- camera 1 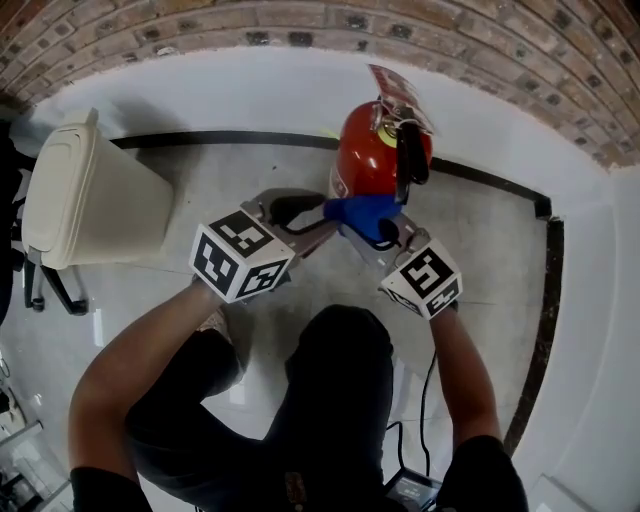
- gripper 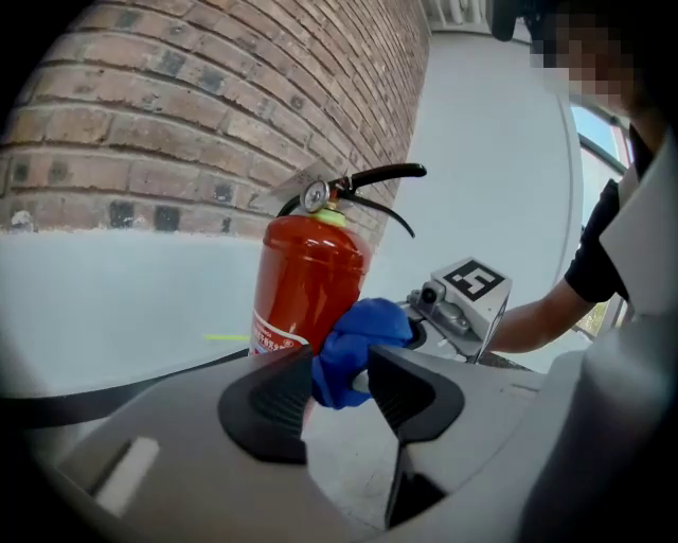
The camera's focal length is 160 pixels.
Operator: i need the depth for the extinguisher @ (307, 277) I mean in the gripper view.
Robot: about 14.2 centimetres
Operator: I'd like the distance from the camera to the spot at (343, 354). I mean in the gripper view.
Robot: about 12.2 centimetres
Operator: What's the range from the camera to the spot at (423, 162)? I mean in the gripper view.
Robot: about 80.9 centimetres
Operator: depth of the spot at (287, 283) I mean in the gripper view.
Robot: about 14.4 centimetres
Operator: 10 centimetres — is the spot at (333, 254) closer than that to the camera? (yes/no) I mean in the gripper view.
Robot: no
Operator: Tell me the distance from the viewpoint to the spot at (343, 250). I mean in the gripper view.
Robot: about 14.2 centimetres
